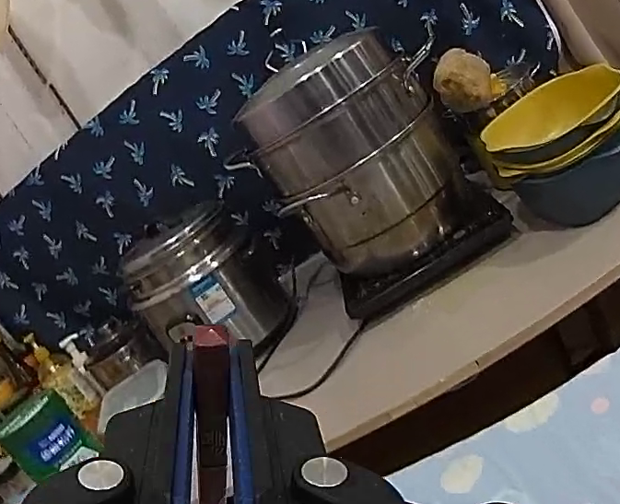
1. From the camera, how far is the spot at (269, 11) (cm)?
104.4
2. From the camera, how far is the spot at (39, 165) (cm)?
113.2
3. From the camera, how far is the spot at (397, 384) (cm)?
67.1
